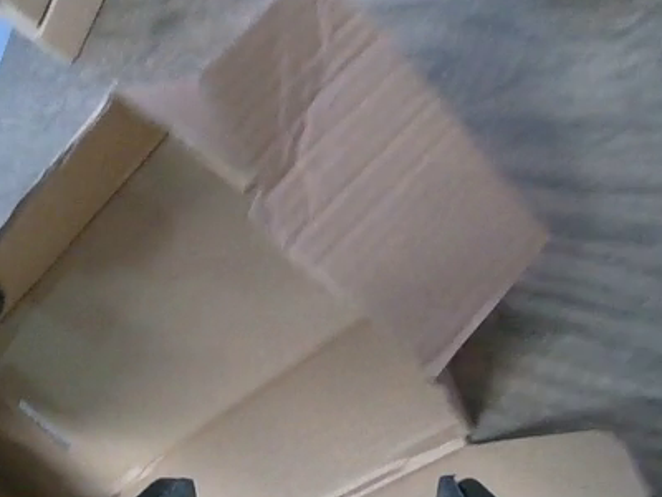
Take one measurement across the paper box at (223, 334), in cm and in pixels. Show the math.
Real span ≈ 13.4 cm
Opposite edges: (66, 154), (360, 490)
Span in the image = √((360 − 66)² + (490 − 154)²) = 446 px
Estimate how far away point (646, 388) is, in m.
0.155
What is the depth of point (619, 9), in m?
0.185
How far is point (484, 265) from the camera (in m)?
0.158
